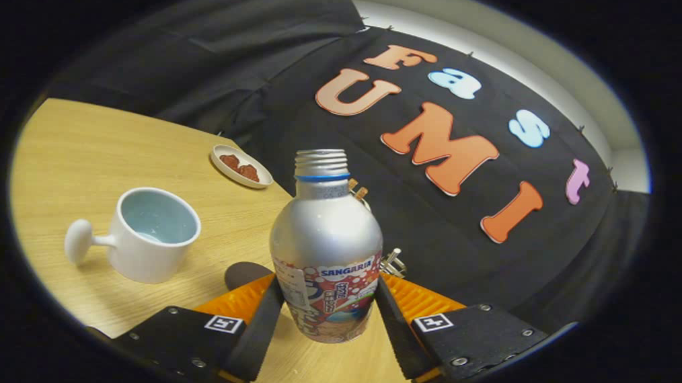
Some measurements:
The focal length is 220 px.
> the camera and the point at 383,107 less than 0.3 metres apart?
nope
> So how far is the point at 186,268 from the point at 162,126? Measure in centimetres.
I get 49.6 centimetres.
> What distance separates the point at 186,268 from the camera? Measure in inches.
Somewhere near 7.8 inches.
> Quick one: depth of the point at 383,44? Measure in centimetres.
Roughly 81.6 centimetres.
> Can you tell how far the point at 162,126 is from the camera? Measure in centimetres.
43.1 centimetres from the camera.
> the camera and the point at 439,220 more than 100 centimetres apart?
nope
